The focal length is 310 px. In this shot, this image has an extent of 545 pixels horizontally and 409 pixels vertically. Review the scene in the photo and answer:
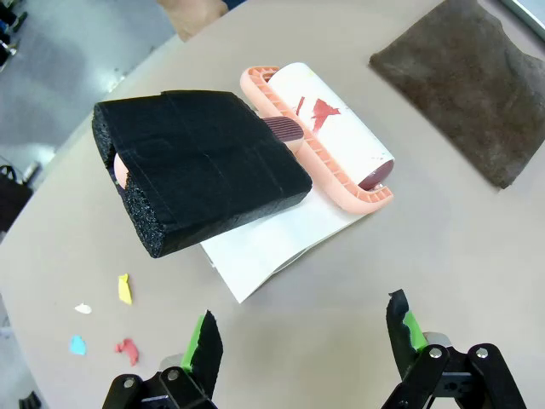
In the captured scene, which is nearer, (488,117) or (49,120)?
(488,117)

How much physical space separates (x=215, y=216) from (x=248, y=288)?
0.392ft

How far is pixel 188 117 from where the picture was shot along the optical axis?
0.464ft

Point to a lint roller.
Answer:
(319, 128)

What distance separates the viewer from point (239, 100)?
0.169m

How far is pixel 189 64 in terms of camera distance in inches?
11.68

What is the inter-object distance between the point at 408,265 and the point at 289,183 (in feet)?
0.437

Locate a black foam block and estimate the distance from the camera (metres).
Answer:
(200, 166), 0.129 metres

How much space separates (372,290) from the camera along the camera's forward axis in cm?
22.6

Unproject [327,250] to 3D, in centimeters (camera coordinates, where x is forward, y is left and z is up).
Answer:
(23.9, -4.3, -3.2)

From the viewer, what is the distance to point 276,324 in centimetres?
23.5

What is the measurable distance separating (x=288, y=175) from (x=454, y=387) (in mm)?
120

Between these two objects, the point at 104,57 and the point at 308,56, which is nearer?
the point at 308,56

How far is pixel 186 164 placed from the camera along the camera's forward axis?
0.126 meters

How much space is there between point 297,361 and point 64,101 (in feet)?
4.517

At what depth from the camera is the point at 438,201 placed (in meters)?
0.228

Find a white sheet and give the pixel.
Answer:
(272, 243)

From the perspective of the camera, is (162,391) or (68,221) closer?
(162,391)

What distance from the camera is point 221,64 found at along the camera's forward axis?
0.947 feet

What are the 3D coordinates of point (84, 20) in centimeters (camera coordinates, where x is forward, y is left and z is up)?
(88.1, 72.9, 73.4)
